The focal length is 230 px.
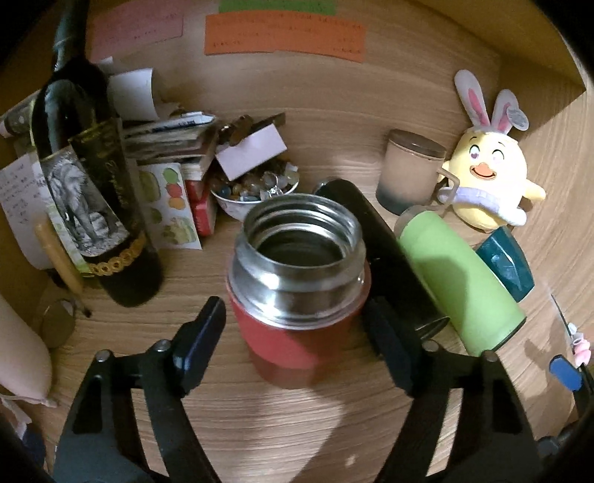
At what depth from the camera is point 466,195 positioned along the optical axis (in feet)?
0.88

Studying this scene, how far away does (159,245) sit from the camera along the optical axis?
0.780 ft

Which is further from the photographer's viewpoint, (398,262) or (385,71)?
(385,71)

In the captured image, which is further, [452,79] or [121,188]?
[452,79]

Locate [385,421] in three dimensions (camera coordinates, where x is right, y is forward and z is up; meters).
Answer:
(0.066, 0.120, -0.134)

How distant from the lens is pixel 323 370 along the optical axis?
116mm

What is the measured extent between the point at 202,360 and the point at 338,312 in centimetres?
5.9

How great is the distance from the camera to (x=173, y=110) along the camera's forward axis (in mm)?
210

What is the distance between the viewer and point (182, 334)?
79mm

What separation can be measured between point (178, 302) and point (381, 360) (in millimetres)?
189

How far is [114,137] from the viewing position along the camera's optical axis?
0.367 ft

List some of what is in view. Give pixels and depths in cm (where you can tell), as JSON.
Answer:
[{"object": "red cup", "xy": [301, 316], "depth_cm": 7.2}, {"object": "dark bottle", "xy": [93, 193]}]

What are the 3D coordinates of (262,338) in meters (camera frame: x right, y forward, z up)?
(-0.014, 0.083, -0.038)

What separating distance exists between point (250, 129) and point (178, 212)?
11.8cm

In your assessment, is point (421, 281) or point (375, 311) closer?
point (375, 311)

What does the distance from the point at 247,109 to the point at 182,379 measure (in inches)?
11.79

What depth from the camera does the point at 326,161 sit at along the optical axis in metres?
0.33

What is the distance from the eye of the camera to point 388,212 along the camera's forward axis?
0.33 m
